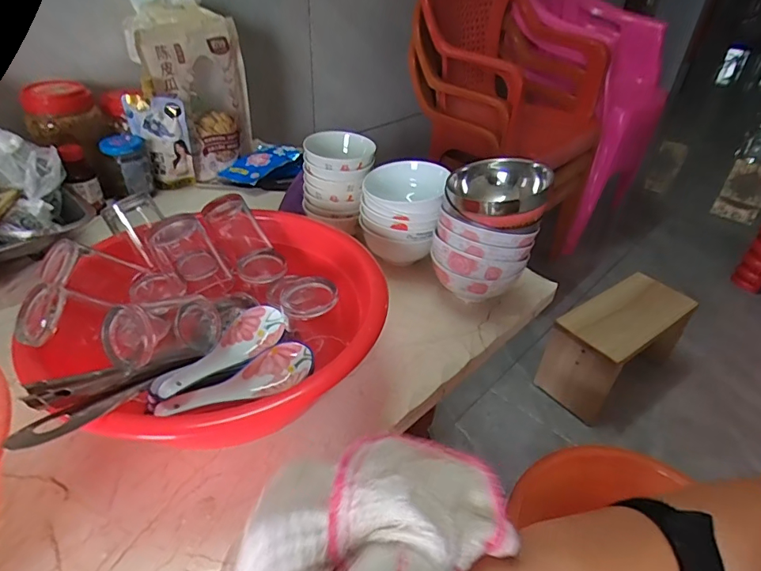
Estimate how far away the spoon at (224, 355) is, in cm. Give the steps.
Edge pixels: (150, 394), (283, 313)
Physical size parallel to the image plane ≈ 13.3 cm
Apparent size = √((283 − 150)² + (394 − 313)²) = 156 px
Focal length ≈ 480 px
Depth = focal length × physical size ÷ apparent size = 480 × 13.3 ÷ 156 = 40.9 cm
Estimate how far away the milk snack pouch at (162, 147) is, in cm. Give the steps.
Edge pixels: (151, 97), (170, 188)
Physical size parallel to the image plane ≈ 14.8 cm
Apparent size = √((170 − 151)² + (188 − 97)²) = 93 px
Depth = focal length × physical size ÷ apparent size = 480 × 14.8 ÷ 93 = 76.4 cm
